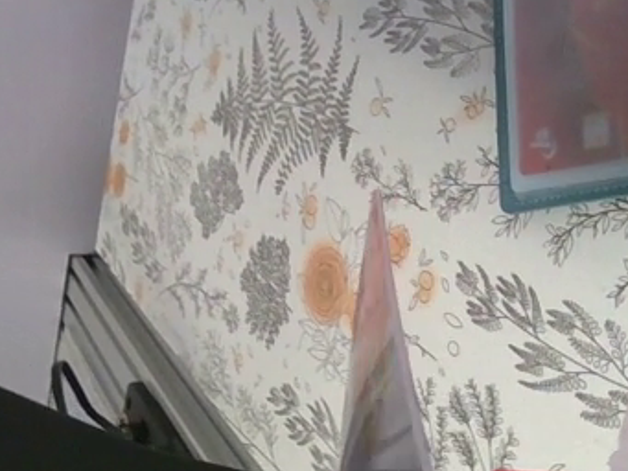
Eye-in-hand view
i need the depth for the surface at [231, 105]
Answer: 49 cm
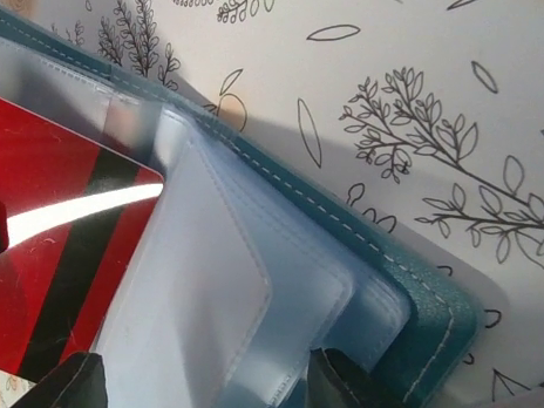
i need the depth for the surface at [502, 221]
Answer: 8 cm
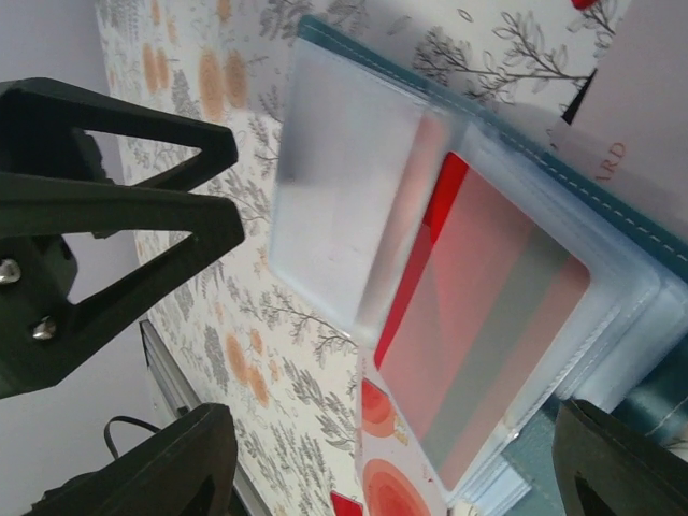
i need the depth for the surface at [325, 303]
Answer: 18 cm
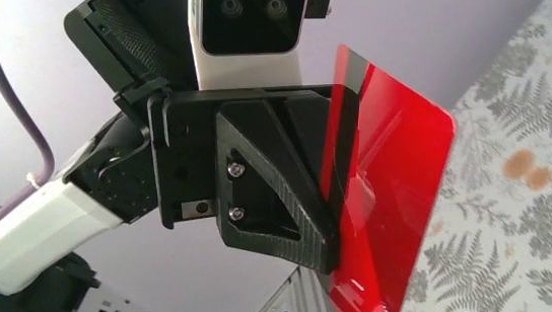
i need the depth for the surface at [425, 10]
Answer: 67 cm
